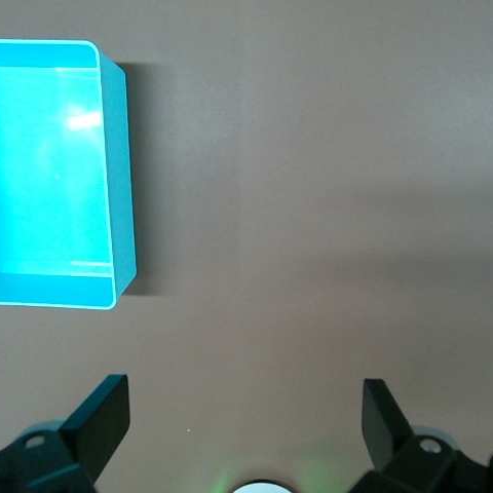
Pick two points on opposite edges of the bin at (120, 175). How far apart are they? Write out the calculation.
True size ~ 32.7 cm
Edges: (38, 40), (38, 305)
Size in the image = 305 - 40 = 265 px
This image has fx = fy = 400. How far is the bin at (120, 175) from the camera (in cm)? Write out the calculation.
Depth = focal length * true size / size in the image = 400 * 32.7 / 265 = 49.4 cm
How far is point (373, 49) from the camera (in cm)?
52.4
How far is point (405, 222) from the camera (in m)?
0.577
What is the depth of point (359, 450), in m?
0.672
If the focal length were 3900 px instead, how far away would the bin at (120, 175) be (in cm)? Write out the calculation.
Depth = focal length * true size / size in the image = 3900 * 32.7 / 265 = 481.2 cm
